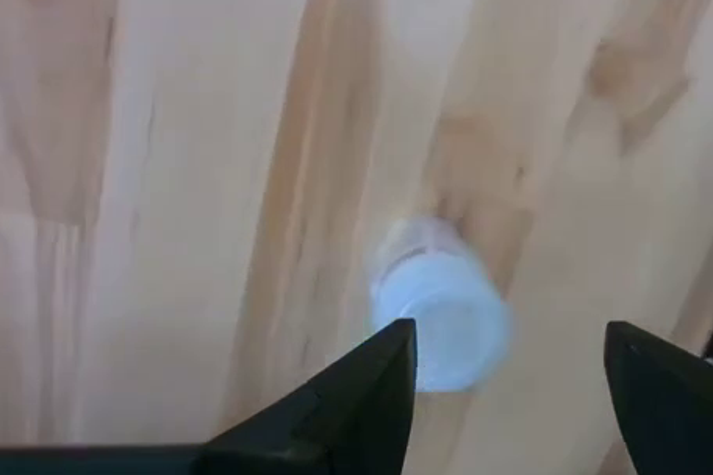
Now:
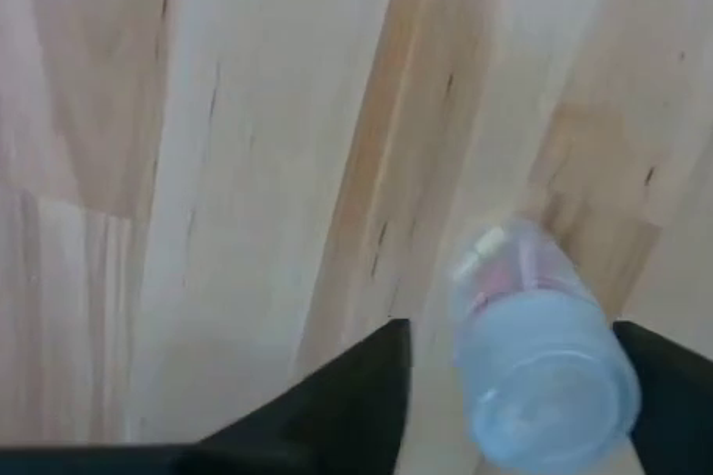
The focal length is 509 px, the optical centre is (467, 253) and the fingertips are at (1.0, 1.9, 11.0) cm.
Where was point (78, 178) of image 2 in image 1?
[31, 192]
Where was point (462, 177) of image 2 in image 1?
[367, 179]
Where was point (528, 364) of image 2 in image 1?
[424, 298]
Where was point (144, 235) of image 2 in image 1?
[91, 238]
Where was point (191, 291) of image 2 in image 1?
[135, 285]
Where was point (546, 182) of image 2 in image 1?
[436, 181]
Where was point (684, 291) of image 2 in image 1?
[559, 264]
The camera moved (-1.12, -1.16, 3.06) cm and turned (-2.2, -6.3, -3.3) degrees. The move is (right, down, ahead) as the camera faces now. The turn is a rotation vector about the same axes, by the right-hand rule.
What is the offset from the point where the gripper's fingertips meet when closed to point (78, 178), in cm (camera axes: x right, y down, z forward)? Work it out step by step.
Match in image 1: (31, 192)
Lens distortion: small
With the camera's turn undone = (31, 192) rotated by (2.2, 6.3, 3.3) degrees = (122, 156)
Shift in x = 122 - 78 = 44 px
Pixels from centre = 122 - 467 = -345 px
Depth = (focal length × move right - pixels from centre × move ahead) / shift = (509 × (-1.12) - (-345) × 3.06) / 44 = (-570.08 - (-1055.7)) / 44 = 485.62 / 44 = 11.0 cm
Right of the camera = (x - centre x) × depth / focal length = (78 - 467) × 11.0 / 509 = -8.4 cm
Down from the camera = (y - centre y) × depth / focal length = (178 - 253) × 11.0 / 509 = -1.6 cm
Offset = (right, down, depth) - fingertips = (-8.4, -1.6, 11.0) - (1.0, 1.9, 11.0) = (-9.4, -3.5, 0.0) cm
Between the fingers? no
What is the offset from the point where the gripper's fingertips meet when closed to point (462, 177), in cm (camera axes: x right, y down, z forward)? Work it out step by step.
Match in image 1: (367, 179)
Lens distortion: small
With the camera's turn undone = (367, 179) rotated by (2.2, 6.3, 3.3) degrees = (429, 156)
Shift in x = 429 - 462 = -33 px
Pixels from centre = 429 - 467 = -38 px
Depth = (focal length × move right - pixels from centre × move ahead) / shift = (509 × (-1.12) - (-38) × 3.06) / (-33) = (-570.08 - (-116.28)) / (-33) = -453.8 / (-33) = 13.8 cm
Right of the camera = (x - centre x) × depth / focal length = (462 - 467) × 13.8 / 509 = -0.1 cm
Down from the camera = (y - centre y) × depth / focal length = (177 - 253) × 13.8 / 509 = -2.1 cm
Offset = (right, down, depth) - fingertips = (-0.1, -2.1, 13.8) - (1.0, 1.9, 11.0) = (-1.1, -4.0, 2.8) cm
Between the fingers? no
